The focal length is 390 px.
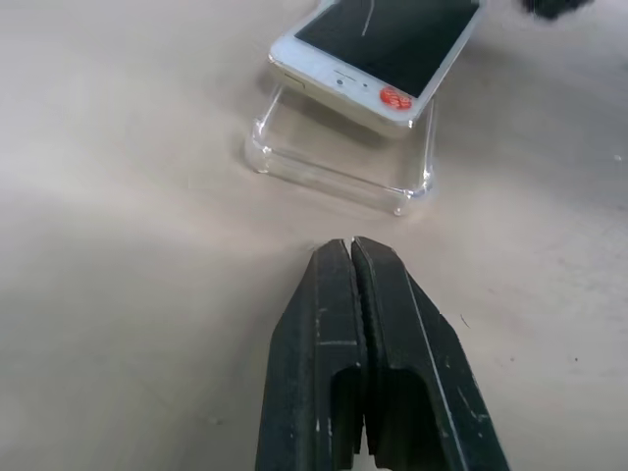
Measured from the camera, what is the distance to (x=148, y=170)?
0.361 ft

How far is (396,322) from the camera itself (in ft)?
0.21

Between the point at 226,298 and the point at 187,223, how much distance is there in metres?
0.02

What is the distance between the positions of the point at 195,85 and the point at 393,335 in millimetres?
106

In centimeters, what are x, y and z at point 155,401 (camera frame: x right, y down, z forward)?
(-3.4, 3.6, 8.3)

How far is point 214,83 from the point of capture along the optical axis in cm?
12.9

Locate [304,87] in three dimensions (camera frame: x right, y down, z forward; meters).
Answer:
(-0.003, -0.046, 0.118)

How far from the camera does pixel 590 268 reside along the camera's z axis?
12.4 cm

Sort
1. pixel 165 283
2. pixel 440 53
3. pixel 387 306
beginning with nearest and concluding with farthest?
pixel 387 306, pixel 165 283, pixel 440 53

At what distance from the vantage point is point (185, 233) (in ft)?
0.34

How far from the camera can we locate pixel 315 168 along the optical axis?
4.69 inches

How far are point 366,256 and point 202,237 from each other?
0.05 meters

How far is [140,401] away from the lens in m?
0.08

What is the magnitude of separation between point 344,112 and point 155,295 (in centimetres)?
7.6

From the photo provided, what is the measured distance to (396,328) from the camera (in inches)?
2.47

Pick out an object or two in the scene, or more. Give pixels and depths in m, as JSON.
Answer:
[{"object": "case", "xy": [338, 162], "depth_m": 0.122}, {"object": "phone", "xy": [378, 61], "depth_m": 0.127}]

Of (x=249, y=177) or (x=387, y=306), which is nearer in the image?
(x=387, y=306)

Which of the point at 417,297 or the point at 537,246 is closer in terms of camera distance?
the point at 417,297
